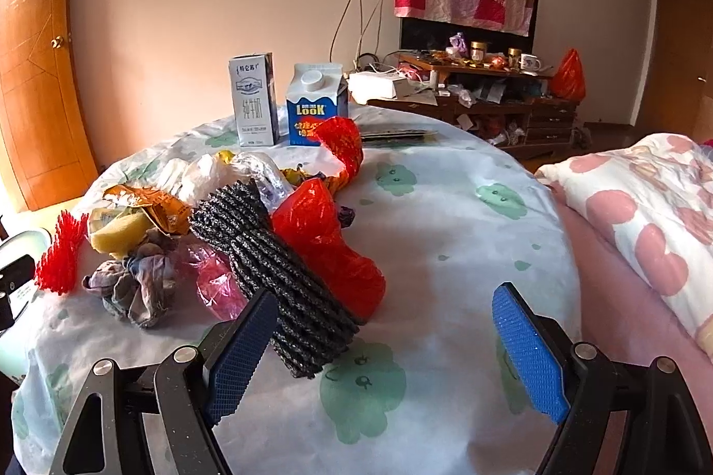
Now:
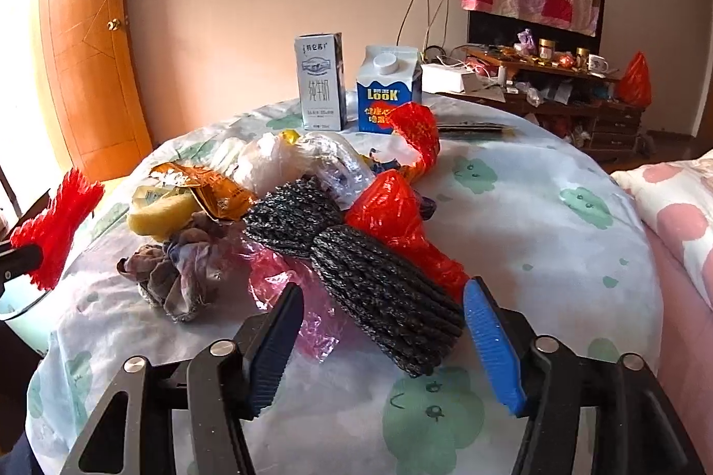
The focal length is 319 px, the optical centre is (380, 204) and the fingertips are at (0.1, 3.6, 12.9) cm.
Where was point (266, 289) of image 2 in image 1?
[211, 290]
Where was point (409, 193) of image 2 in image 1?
[326, 199]
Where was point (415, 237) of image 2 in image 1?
[334, 238]
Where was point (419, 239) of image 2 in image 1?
[338, 240]
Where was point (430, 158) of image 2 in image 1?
[352, 168]
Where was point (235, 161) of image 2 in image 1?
[178, 180]
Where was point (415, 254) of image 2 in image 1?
[333, 252]
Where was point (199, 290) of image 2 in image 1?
[158, 297]
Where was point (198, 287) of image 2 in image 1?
[157, 294]
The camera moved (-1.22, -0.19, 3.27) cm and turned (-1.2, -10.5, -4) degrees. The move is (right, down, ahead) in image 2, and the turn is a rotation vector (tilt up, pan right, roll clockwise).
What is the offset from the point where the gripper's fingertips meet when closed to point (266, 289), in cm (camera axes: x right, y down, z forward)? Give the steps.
Match in image 1: (211, 290)
Lens distortion: too large to triangulate
Depth by eye ≈ 14.3 cm
Right of the camera ≈ -5.5 cm
Down from the camera ≈ 4.1 cm
From the fingertips = (right, down, depth) - fingertips = (-5.5, 4.1, 14.3) - (0.1, 3.6, 12.9) = (-5.6, 0.5, 1.4) cm
If I closed now, would that point be between the fingertips? no
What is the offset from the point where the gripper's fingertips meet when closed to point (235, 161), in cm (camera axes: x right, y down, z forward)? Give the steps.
Match in image 1: (178, 180)
Lens distortion: too large to triangulate
Depth by eye ≈ 26.4 cm
Right of the camera ≈ -13.1 cm
Down from the camera ≈ -3.9 cm
From the fingertips = (right, down, depth) - fingertips = (-13.1, -3.9, 26.4) - (0.1, 3.6, 12.9) = (-13.2, -7.5, 13.5) cm
If I closed now, would that point be between the fingertips? no
